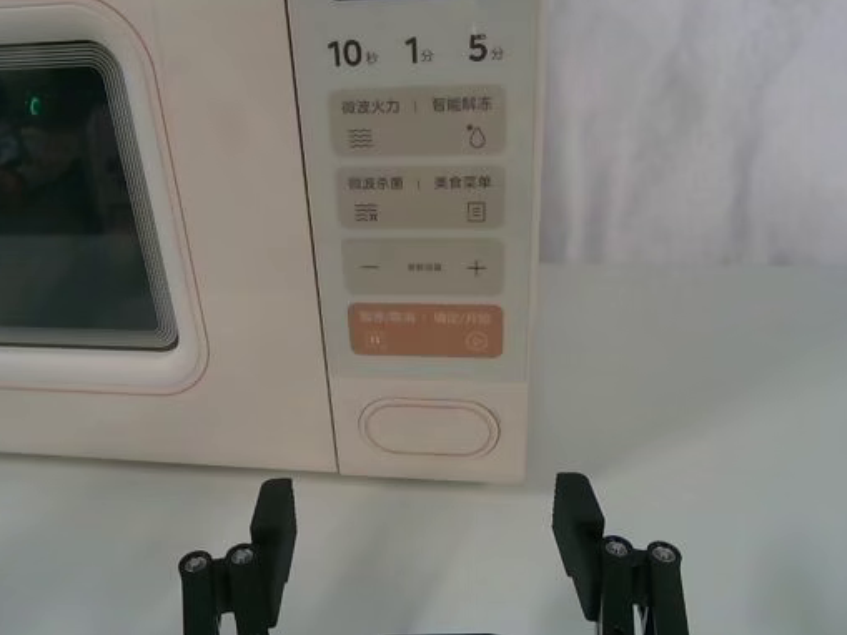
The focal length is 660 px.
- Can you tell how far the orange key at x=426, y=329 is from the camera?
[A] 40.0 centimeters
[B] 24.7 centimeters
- [B]
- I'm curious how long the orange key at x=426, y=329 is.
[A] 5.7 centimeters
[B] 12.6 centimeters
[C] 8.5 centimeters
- [A]
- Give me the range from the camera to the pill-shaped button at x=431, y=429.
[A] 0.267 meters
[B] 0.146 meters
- [A]
